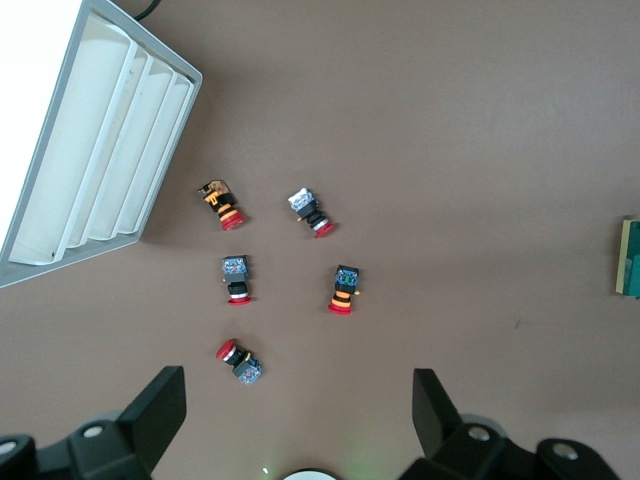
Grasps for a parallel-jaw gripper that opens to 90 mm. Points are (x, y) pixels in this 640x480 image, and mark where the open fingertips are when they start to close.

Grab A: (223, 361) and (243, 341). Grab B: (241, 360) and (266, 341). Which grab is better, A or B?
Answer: A

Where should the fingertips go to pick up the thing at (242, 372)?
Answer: [[230, 372], [253, 347]]

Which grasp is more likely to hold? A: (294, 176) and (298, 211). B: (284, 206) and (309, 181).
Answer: B

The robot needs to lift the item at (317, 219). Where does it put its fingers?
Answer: [[297, 223], [324, 204]]

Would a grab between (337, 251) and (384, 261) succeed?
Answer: No

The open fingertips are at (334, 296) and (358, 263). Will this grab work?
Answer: No

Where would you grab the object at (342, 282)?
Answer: [[328, 284], [361, 291]]

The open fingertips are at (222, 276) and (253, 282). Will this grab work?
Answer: Yes

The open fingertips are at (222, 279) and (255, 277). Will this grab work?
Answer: Yes

